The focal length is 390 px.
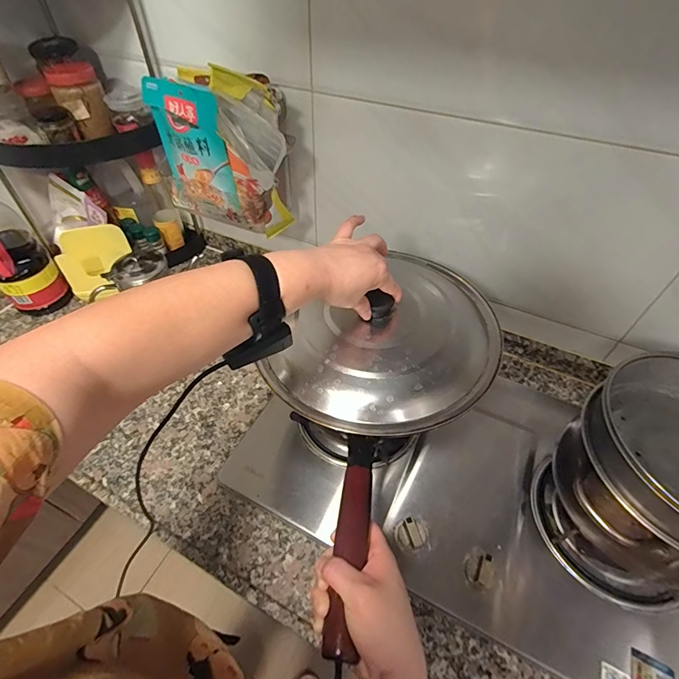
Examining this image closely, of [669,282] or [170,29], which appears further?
[170,29]

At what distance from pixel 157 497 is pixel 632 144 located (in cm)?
85.7

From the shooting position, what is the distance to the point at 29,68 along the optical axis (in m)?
0.765

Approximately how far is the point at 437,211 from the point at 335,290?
433 millimetres

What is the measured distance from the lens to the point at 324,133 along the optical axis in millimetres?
693

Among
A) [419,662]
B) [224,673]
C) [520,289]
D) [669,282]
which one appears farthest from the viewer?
[520,289]

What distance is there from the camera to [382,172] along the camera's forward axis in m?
0.724

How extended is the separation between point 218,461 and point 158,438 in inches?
4.77

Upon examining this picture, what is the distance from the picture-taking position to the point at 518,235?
2.219ft

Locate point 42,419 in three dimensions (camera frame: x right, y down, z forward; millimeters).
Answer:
(-164, 44, 208)

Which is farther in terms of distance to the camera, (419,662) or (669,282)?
(669,282)

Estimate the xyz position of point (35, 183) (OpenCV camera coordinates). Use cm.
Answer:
(-66.7, -34.3, 82.4)

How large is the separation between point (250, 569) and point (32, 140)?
0.862m

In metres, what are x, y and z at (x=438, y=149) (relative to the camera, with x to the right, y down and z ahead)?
(0.169, -0.326, 0.672)

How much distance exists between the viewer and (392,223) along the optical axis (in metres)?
0.766

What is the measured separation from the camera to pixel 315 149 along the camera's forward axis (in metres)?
0.714

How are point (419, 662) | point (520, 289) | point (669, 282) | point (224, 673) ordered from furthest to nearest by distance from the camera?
point (520, 289) > point (669, 282) > point (224, 673) > point (419, 662)

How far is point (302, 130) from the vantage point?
688 mm

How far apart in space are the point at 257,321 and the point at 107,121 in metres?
0.718

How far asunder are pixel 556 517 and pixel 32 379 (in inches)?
26.26

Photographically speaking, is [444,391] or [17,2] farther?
[17,2]

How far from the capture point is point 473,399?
1.480 feet

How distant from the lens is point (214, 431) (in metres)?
0.672
